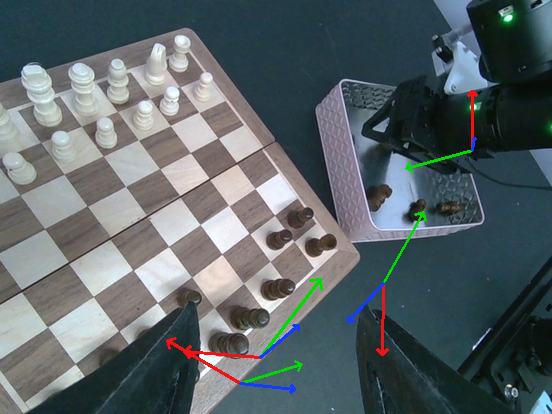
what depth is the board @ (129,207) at Estimated at 0.258 m.
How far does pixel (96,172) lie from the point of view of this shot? It's 0.256 m away.
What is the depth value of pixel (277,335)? About 0.275 m.
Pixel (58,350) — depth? I'd estimate 0.214 m.
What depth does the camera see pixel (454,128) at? I'd estimate 0.295 m.
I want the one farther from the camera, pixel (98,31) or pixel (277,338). Pixel (98,31).
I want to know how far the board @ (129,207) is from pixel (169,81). Estimated: 0.124 m.
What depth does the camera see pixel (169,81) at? I'd say 0.304 m.
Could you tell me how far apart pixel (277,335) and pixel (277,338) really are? Looks like 0.003 m.
